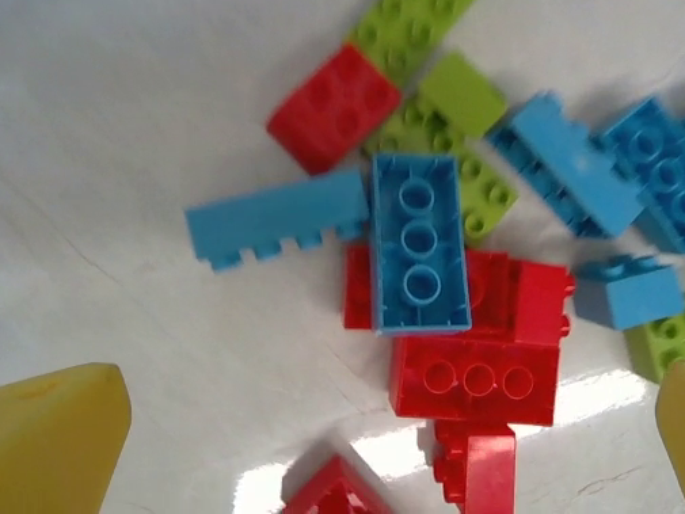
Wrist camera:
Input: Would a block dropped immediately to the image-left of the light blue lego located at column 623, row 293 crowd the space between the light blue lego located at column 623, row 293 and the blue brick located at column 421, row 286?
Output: yes
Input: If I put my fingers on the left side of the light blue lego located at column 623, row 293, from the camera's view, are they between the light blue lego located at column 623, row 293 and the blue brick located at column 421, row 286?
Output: yes
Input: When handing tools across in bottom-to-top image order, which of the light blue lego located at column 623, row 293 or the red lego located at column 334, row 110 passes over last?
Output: the red lego
